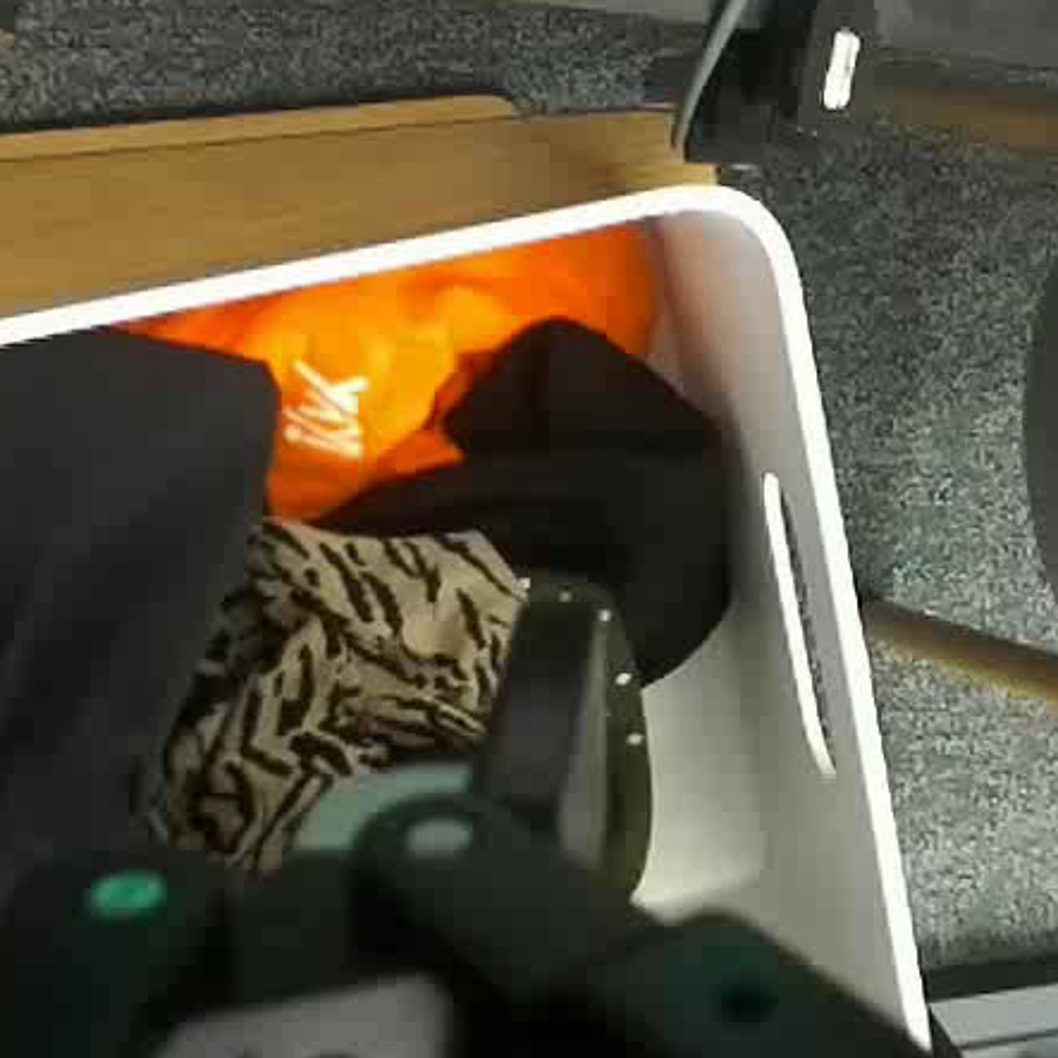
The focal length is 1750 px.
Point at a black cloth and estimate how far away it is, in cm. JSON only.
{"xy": [586, 486], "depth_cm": 54.7}
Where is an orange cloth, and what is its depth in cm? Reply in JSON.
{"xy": [373, 347], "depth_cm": 54.4}
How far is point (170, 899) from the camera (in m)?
0.11
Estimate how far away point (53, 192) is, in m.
0.57
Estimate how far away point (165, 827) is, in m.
0.48
